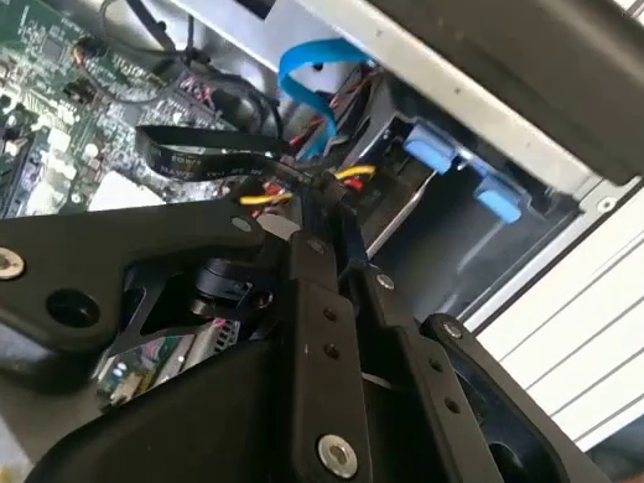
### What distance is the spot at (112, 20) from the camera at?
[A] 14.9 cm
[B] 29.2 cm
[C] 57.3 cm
B

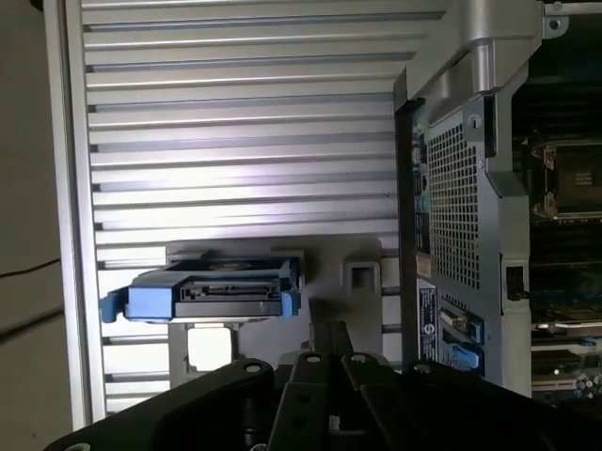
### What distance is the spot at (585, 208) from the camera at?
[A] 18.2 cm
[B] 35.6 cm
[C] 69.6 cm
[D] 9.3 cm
B

